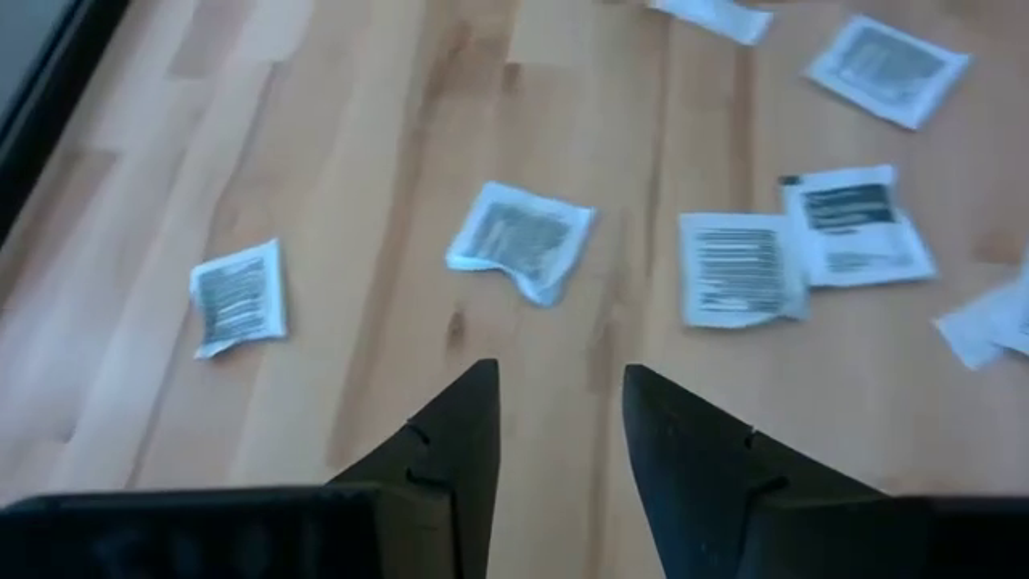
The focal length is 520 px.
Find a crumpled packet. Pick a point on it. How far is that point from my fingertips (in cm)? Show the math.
Where the fingertips would meet: at (567, 385), depth ≈ 11.0 cm
Crumpled packet: at (523, 238), depth ≈ 24.8 cm
Forward = object depth − fingertip depth = 24.8 − 11.0 = 13.8 cm
Right of the fingertips ≈ -0.8 cm
Down from the fingertips ≈ -4.5 cm
Straight-line distance = √(forward² + right² + down²) = √(13.8² + (-0.8)² + (-4.5)²) = 14.5 cm
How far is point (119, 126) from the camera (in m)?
0.314
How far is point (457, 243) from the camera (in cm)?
25.2
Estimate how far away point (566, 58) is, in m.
0.283
